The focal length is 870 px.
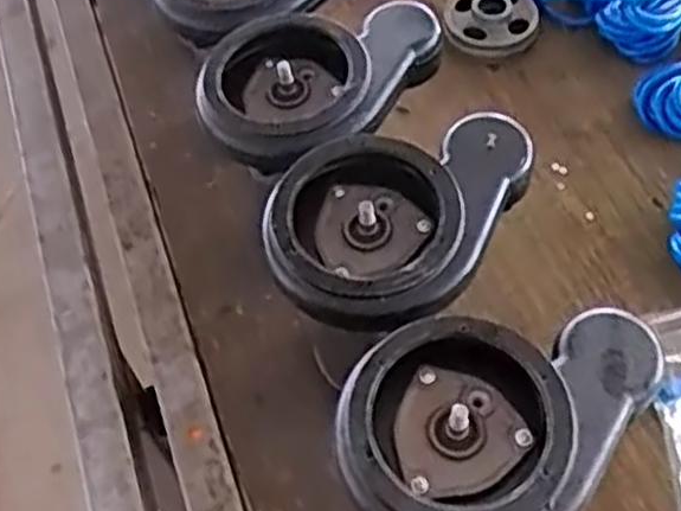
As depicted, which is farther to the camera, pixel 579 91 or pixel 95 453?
pixel 579 91

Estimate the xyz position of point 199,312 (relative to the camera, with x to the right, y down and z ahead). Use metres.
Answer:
(-0.110, 0.044, 0.688)

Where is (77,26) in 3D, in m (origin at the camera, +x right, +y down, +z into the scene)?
(-0.286, -0.249, 0.933)

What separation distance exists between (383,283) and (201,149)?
1.135ft

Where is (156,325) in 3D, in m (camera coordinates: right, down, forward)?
(-0.140, 0.053, 0.672)

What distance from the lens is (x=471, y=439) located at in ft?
1.451

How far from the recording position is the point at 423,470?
17.28 inches

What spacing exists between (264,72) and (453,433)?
0.933ft

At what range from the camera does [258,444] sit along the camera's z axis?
64.3 cm

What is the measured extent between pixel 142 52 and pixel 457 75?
1.043 ft

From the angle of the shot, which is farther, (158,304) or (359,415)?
(158,304)

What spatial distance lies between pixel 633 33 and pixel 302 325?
422 mm

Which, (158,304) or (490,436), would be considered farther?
(158,304)

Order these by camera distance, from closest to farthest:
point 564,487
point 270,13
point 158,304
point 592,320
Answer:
point 564,487 < point 592,320 < point 270,13 < point 158,304

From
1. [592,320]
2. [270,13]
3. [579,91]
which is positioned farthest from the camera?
[579,91]

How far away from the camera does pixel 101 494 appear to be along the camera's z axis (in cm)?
62.6

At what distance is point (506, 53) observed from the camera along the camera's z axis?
2.659 feet

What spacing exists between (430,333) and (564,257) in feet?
0.913

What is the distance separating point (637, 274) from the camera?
0.678m

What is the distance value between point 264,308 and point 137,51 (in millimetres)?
353

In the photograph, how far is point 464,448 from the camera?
0.441 meters

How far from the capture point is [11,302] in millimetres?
1729

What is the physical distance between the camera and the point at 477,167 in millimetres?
516
